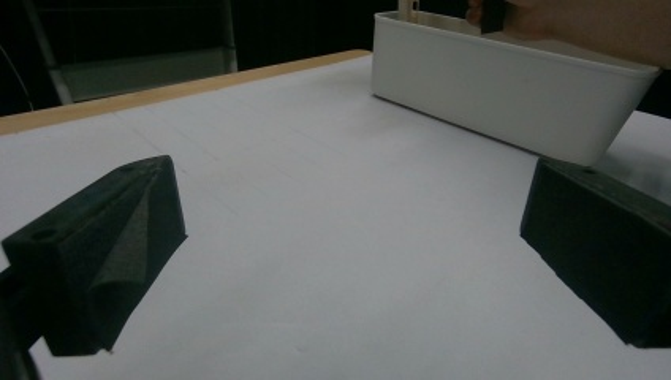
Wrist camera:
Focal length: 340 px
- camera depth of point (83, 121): 33.9 cm
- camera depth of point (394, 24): 37.8 cm
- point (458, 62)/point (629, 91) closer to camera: point (629, 91)
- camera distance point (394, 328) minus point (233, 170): -10.9 cm
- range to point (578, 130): 31.2 cm
